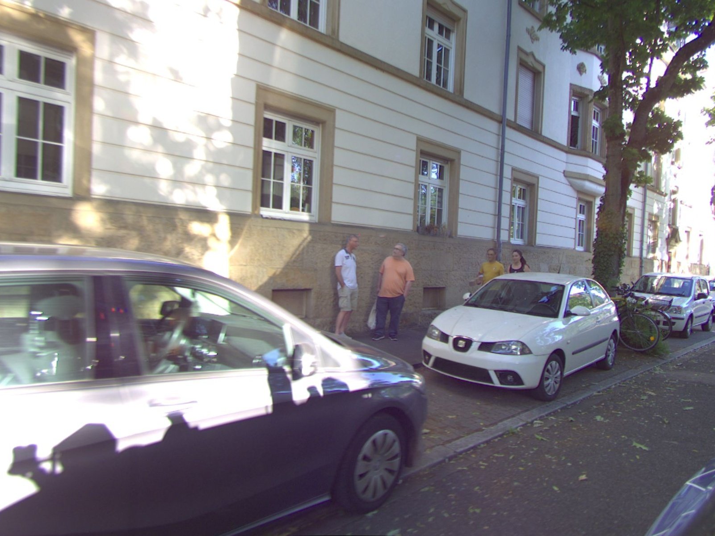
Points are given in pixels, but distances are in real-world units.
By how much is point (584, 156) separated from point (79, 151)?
14.2m

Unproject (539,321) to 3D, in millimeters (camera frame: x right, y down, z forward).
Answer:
(2177, 616, 5398)

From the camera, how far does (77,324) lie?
292 centimetres

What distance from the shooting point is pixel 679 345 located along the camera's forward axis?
9451 millimetres

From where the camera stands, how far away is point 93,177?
17.5 feet

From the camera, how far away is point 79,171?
5.23 meters

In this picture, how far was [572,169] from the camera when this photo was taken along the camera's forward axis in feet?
46.5

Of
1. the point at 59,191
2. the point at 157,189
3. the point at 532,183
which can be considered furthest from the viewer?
the point at 532,183

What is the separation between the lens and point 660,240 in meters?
21.1

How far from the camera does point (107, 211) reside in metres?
5.42

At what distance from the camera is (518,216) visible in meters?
12.7

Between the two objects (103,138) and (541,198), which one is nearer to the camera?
(103,138)

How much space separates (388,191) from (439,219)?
2.31m

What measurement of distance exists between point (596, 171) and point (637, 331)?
8.03m

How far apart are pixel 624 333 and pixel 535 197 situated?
5.56m

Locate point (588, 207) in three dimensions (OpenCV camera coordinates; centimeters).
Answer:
(819, -208, 1598)

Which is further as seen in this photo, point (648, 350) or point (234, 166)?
point (648, 350)

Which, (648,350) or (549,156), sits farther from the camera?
(549,156)

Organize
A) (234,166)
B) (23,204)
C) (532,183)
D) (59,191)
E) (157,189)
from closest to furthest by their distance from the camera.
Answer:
1. (23,204)
2. (59,191)
3. (157,189)
4. (234,166)
5. (532,183)

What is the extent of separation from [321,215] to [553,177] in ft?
29.0

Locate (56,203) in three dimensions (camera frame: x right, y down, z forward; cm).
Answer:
(-351, -72, 505)

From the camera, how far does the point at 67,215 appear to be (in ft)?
16.9

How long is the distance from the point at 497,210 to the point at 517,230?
1613mm
